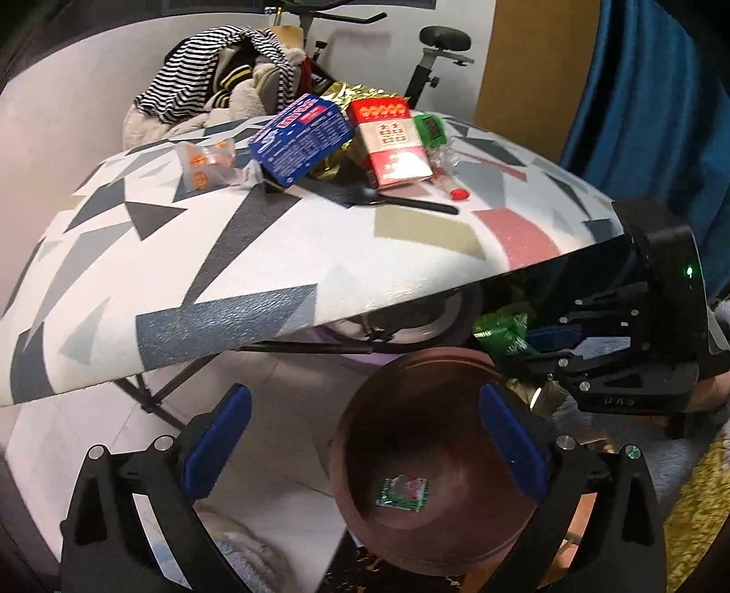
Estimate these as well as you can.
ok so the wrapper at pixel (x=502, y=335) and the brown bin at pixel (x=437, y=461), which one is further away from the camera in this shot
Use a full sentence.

Seen from the camera, of the wrapper at pixel (x=502, y=335) and the brown bin at pixel (x=437, y=461) the further one is the brown bin.

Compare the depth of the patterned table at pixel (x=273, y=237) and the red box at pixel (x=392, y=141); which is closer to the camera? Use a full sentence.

The patterned table at pixel (x=273, y=237) and the red box at pixel (x=392, y=141) differ in depth, and the closer of them is the patterned table.

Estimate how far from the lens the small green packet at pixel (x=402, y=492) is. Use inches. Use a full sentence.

The small green packet at pixel (x=402, y=492) is at a depth of 16.2 in.

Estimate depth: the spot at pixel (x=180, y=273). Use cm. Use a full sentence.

The distance between the lens and the spot at pixel (x=180, y=273) is 16.1 cm.

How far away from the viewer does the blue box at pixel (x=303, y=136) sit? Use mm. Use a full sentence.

The camera is separated from the blue box at pixel (x=303, y=136) by 199 mm.

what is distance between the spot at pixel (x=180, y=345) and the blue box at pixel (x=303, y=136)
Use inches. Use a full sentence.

A straight line from the spot at pixel (x=180, y=345) to the blue box at pixel (x=303, y=136) would be 7.2 in long.

